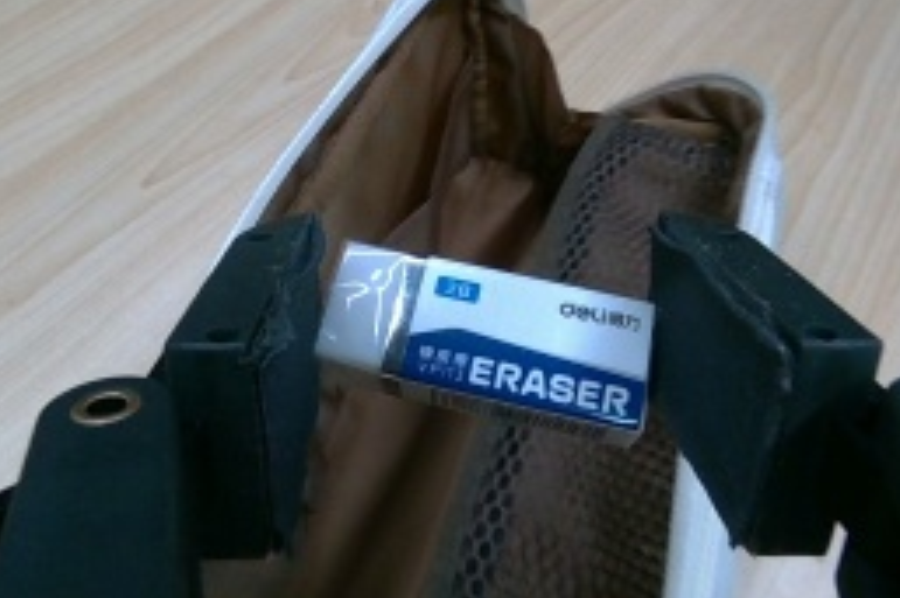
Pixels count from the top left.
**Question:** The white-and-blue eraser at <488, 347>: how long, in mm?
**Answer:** 42 millimetres

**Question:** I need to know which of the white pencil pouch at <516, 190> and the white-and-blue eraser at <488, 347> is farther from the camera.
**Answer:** the white pencil pouch

